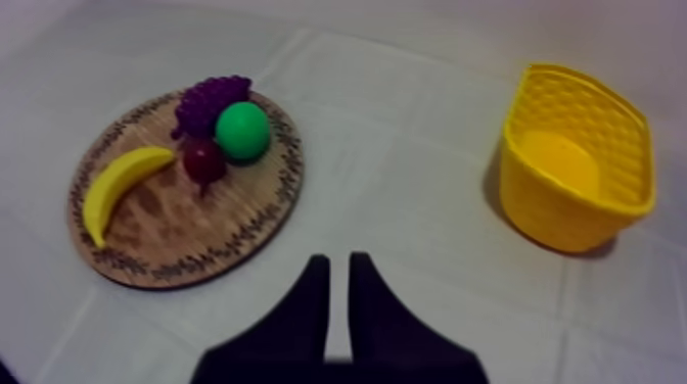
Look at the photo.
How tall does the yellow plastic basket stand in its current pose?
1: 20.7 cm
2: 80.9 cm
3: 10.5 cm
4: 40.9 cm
3
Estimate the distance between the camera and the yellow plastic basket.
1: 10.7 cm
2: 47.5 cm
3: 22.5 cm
2
